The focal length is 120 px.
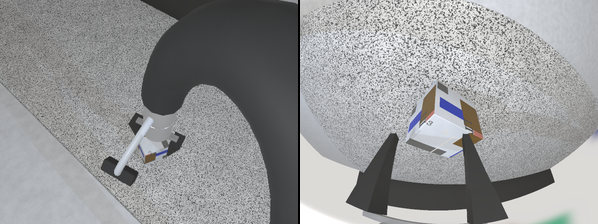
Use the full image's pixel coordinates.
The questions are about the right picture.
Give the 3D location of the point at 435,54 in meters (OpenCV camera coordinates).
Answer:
(-0.016, -0.068, 0.133)

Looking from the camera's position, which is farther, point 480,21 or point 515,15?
point 515,15

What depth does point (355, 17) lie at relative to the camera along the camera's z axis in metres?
0.083

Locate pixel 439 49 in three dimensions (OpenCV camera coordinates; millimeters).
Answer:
(-11, -73, 129)

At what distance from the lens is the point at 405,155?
1.027ft

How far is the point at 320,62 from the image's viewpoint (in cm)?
10.7

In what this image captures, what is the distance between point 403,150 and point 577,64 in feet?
6.954

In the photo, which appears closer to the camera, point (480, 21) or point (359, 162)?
point (480, 21)

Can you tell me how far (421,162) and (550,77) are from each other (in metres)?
0.392

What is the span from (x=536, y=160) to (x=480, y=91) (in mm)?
558

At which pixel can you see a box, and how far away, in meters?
(442,121), 0.119 meters

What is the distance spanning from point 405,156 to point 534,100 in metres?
0.347

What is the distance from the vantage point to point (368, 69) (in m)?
0.136

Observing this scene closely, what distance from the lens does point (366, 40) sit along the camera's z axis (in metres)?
0.108

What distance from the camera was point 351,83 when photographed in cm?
14.8

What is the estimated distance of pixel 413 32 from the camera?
0.366 feet

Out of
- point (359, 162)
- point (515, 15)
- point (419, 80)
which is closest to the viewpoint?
point (419, 80)

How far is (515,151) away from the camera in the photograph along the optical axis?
1.111ft
